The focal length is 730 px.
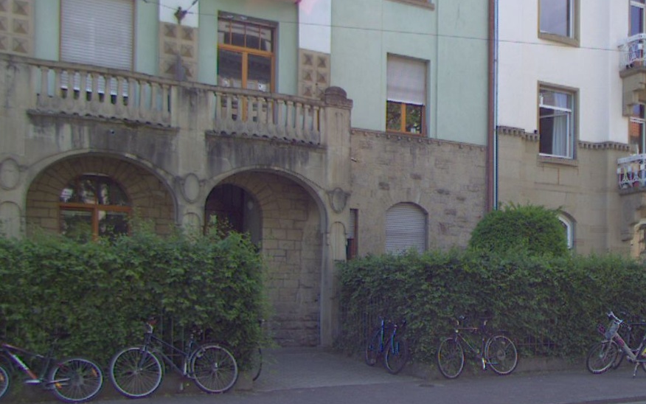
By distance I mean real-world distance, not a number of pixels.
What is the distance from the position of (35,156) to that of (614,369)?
35.8ft

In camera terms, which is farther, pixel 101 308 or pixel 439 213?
pixel 439 213

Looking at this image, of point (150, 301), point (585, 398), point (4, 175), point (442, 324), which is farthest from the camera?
point (4, 175)

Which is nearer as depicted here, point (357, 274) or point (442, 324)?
point (442, 324)

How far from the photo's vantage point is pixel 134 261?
1029cm

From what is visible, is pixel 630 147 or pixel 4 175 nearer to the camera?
pixel 4 175

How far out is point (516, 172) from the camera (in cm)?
2022

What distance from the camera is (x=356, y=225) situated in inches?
718

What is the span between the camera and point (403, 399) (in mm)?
9501

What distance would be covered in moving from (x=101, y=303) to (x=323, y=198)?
21.4 feet

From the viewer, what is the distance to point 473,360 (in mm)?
12224

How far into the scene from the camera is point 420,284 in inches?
487

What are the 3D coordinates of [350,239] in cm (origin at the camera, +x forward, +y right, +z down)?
(1836, 72, 91)

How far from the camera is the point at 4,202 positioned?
44.6 ft

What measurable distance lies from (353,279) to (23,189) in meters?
6.55

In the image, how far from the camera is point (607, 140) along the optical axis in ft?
69.6

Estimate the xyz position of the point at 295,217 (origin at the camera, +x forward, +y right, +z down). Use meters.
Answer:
(17.11, -0.60, 0.36)

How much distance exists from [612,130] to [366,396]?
49.2ft

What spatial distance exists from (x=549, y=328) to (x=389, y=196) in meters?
6.65

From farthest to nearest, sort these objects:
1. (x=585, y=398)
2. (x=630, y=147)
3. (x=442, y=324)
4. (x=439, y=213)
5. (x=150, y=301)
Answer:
(x=630, y=147) → (x=439, y=213) → (x=442, y=324) → (x=150, y=301) → (x=585, y=398)

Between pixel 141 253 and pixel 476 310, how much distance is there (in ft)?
18.4

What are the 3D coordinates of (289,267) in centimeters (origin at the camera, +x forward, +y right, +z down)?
(1698, -74, 145)

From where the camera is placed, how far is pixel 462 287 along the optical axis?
1243 cm
